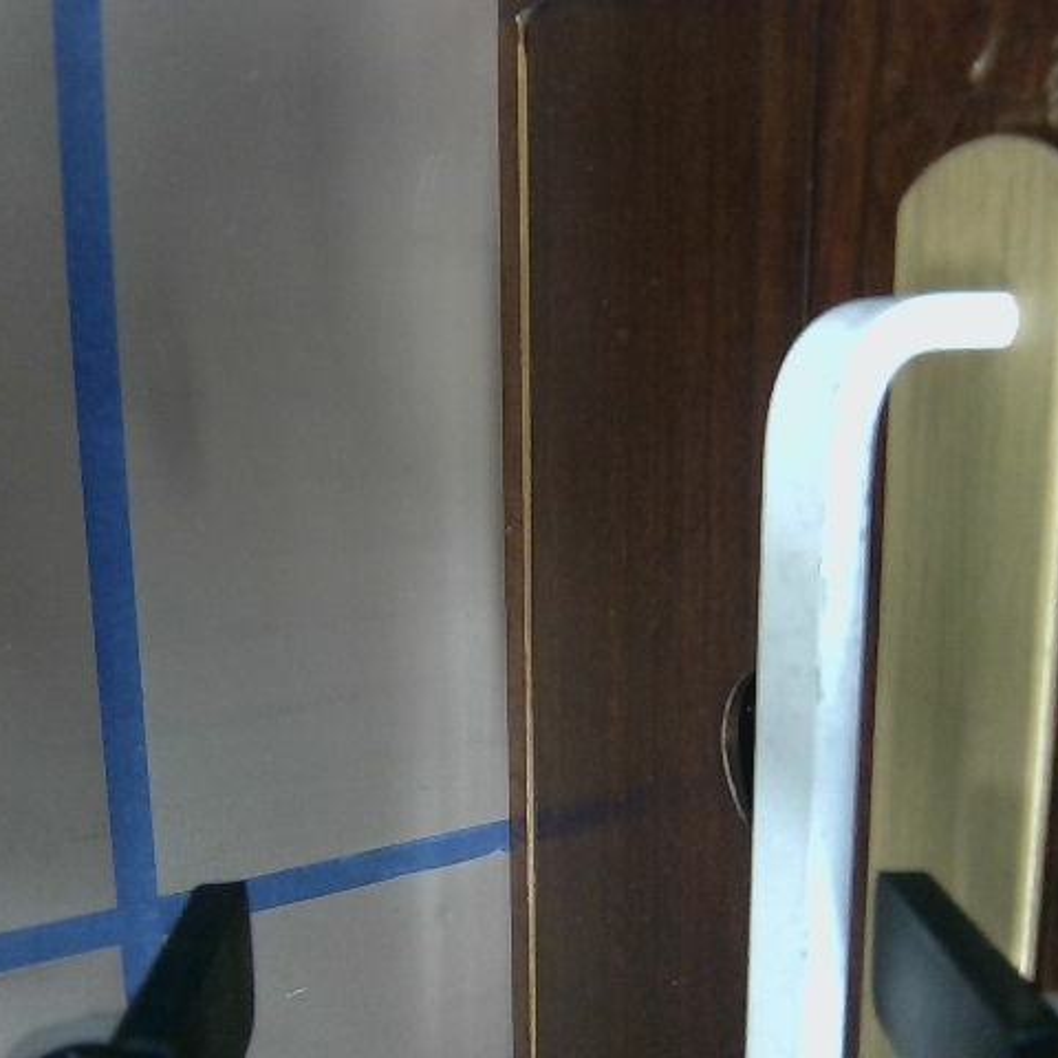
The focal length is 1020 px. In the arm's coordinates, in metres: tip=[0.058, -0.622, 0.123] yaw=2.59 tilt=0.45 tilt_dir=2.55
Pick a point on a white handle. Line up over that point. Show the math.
White handle: at (845, 362)
Going straight down, the gripper lands at: (323, 701)
Offset right in the picture ~ 0.022 m
Offset up in the picture ~ 0.081 m
Picture right, in the arm's axes = (cos(yaw), sin(yaw)) = (cos(2.59), sin(2.59)) = (-0.852, 0.524)
Picture up, in the arm's axes = (-sin(yaw), cos(yaw)) = (-0.524, -0.852)
Move = offset right * picture right + offset up * picture up = 0.022 * (-0.852, 0.524) + 0.081 * (-0.524, -0.852) = (-0.061, -0.057) m
New position = tip + move = (0.058, -0.622) + (-0.061, -0.057) = (-0.003, -0.679) m
Length of the move = sqrt((-0.061)**2 + (-0.057)**2) = 0.083 m
Lined up before moving (within 0.02 m)? 0.083 >= 0.02, so no
